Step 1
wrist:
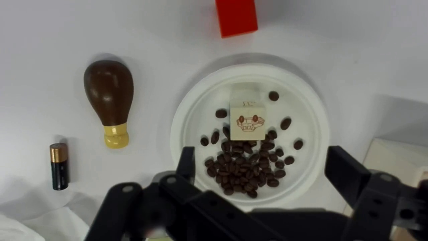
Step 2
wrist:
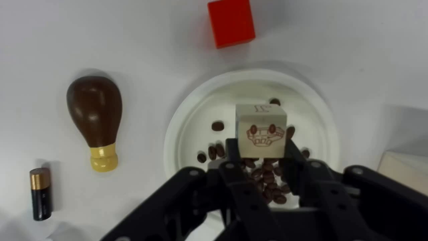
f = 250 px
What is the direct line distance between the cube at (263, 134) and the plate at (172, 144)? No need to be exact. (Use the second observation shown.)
9cm
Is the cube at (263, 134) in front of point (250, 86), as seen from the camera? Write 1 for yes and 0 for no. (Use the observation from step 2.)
1
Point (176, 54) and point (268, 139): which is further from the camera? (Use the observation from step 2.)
Point (176, 54)
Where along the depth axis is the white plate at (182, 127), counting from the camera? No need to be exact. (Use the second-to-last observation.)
23cm
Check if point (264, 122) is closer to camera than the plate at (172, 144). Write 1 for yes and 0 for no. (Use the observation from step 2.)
1
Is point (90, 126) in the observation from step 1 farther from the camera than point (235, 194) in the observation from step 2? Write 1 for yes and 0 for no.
1
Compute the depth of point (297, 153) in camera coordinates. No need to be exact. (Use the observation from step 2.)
14cm
